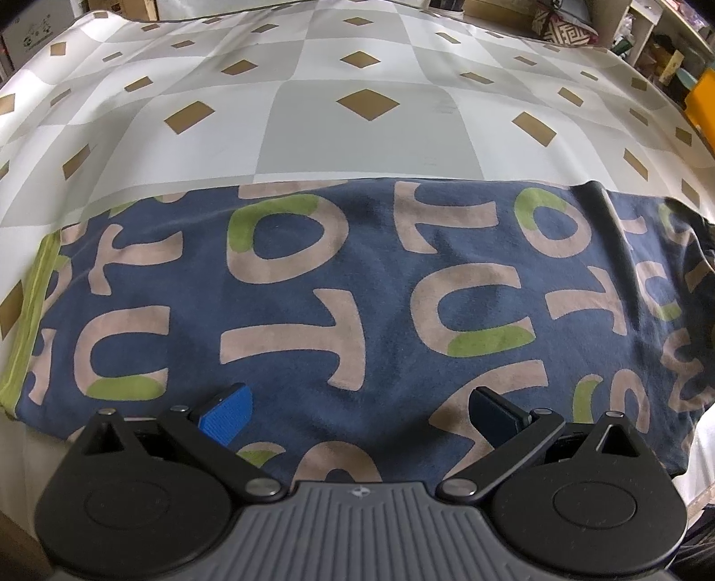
[request] Depth estimate for pixel (634, 244), please. In millimetres, please.
[reply] 216
[request] Depth estimate for pixel (480, 243), please. In millimetres, please.
[reply] 199
[request] Depth estimate for pixel (434, 195), please. In millimetres, please.
[reply] 206
[request] Depth estimate for pixel (286, 468), please. In millimetres, please.
[reply] 134
[request] Depth estimate for pixel (457, 430), please. In millimetres, please.
[reply] 146
[request] Depth estimate for pixel (291, 266), please. In millimetres, please.
[reply] 184
[request] camera to pixel (435, 328) distance pls
In millimetres, please.
[reply] 171
